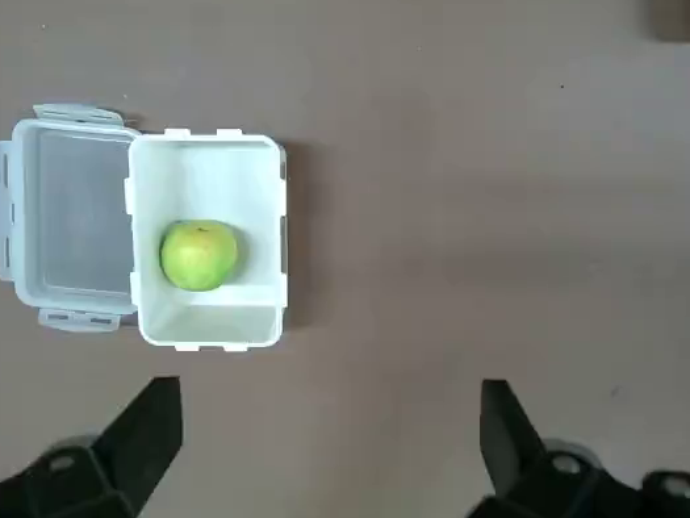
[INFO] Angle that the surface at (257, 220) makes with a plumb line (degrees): 89 degrees
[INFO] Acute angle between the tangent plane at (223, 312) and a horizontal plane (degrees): 81 degrees
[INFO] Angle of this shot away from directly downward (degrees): 13 degrees
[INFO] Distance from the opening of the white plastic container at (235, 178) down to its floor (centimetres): 10.1 centimetres
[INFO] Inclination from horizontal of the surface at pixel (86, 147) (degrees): 4 degrees
